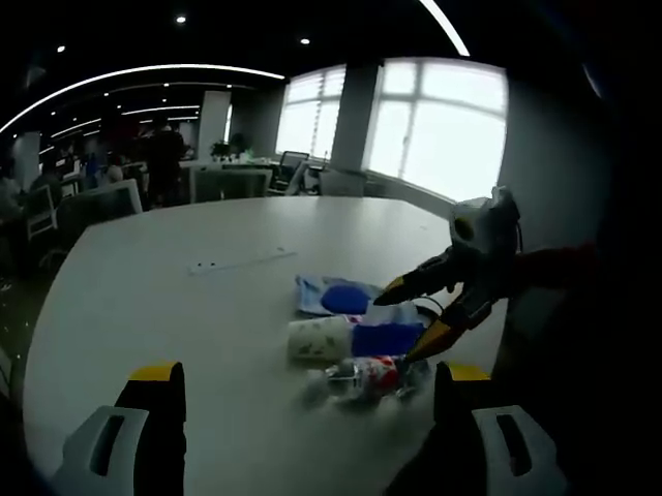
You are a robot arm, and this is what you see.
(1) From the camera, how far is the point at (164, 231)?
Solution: 61.2 cm
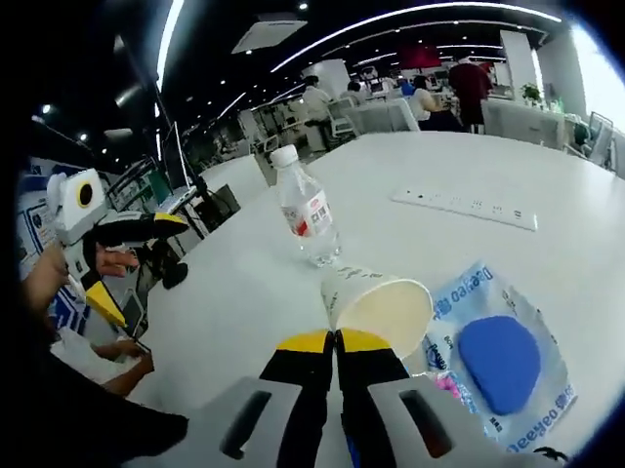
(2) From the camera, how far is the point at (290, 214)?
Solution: 26.8 cm
